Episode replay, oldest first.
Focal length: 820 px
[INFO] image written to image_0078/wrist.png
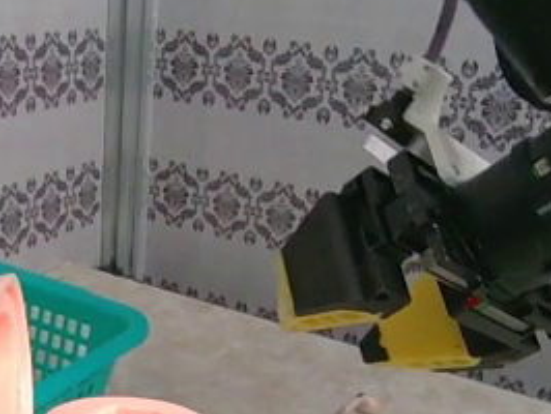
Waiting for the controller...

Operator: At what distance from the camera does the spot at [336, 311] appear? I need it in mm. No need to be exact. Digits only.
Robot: 367
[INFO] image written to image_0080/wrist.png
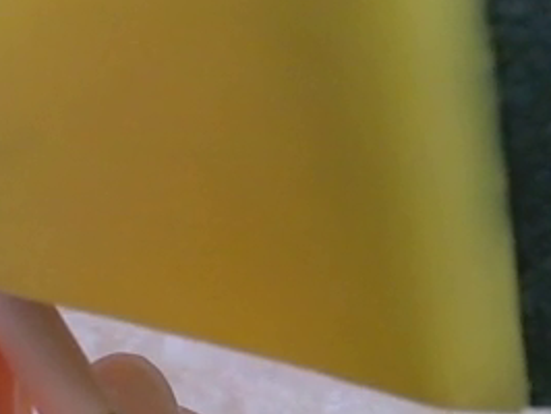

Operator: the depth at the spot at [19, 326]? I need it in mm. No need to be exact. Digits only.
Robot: 65
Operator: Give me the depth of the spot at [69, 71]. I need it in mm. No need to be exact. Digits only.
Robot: 45
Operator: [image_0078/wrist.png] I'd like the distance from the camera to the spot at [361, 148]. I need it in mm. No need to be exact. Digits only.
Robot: 778
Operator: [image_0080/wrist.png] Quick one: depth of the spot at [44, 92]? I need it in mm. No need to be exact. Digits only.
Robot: 46
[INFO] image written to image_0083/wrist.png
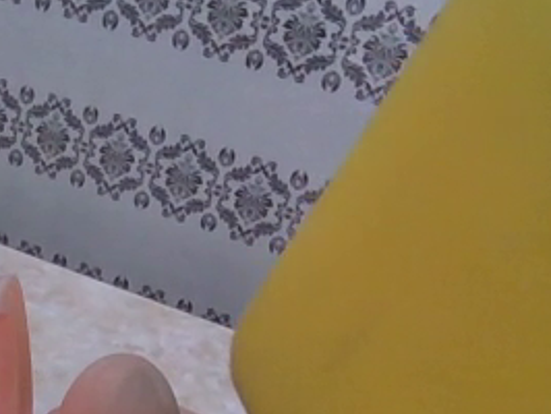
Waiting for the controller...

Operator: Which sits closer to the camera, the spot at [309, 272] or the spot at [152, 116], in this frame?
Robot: spot at [309, 272]
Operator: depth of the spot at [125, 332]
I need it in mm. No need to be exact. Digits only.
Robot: 540
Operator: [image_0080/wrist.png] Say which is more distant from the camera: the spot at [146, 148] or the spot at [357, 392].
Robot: spot at [357, 392]
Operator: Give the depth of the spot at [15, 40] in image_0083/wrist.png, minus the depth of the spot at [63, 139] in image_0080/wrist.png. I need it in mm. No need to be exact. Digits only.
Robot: 619
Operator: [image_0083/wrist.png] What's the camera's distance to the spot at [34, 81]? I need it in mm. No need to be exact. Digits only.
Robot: 671
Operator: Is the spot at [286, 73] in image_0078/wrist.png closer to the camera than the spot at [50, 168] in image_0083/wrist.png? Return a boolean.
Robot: false
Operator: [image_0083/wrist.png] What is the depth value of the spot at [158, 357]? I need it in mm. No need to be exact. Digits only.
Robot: 520
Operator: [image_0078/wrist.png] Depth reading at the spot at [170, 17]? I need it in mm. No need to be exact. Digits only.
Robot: 829
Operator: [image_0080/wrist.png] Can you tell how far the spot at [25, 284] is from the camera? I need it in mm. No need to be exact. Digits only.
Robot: 52
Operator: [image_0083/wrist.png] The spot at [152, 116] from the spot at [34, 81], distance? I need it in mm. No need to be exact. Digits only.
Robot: 107
